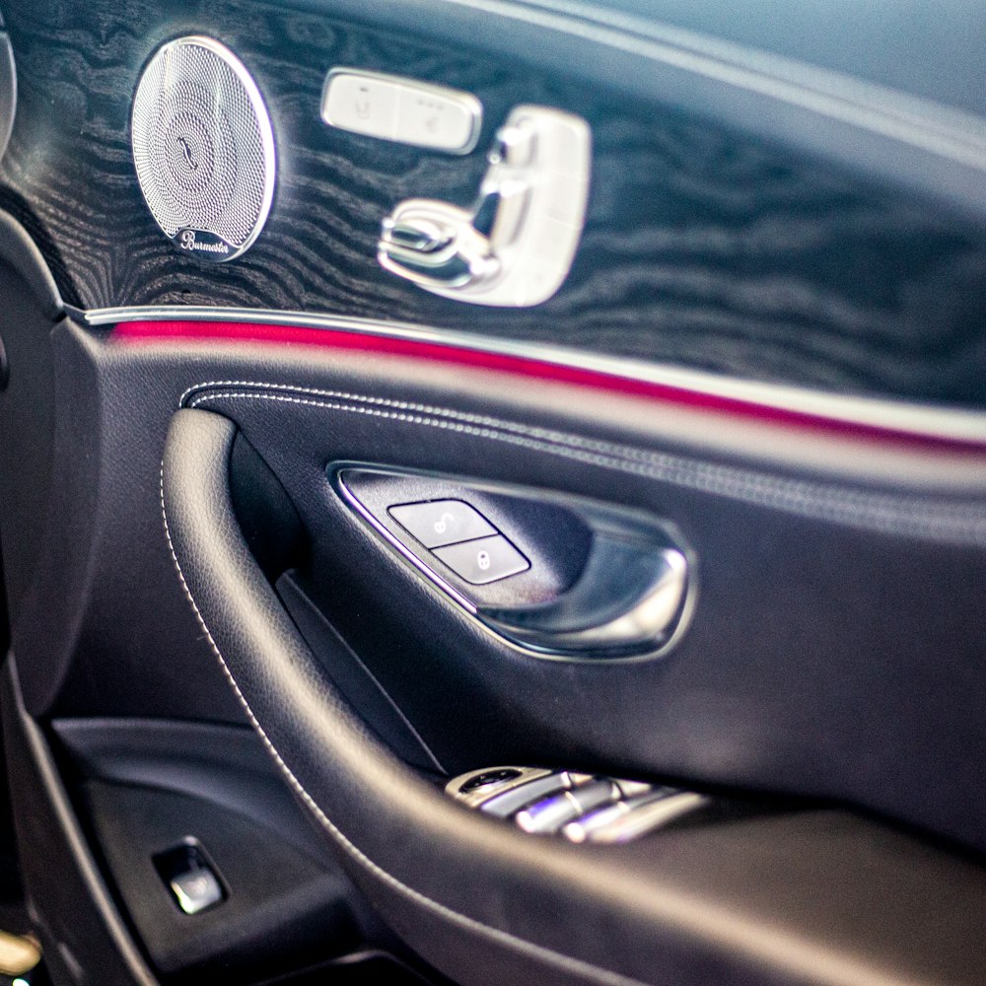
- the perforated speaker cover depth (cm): 71.4
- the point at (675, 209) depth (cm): 58.7
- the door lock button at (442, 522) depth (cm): 70.0
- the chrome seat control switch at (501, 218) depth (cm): 62.1
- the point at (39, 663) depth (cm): 86.0
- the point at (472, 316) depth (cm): 64.1
